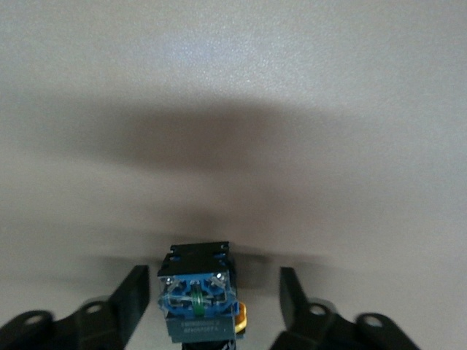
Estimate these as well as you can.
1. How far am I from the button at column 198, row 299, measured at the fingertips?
3.5 cm away.
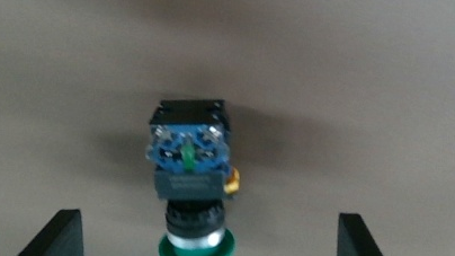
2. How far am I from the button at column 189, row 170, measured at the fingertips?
3.8 cm away.
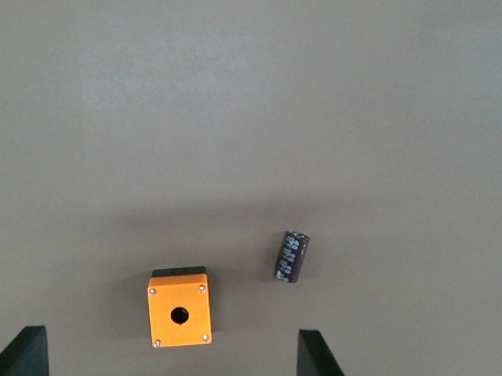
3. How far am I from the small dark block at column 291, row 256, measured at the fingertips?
39.8 cm away.
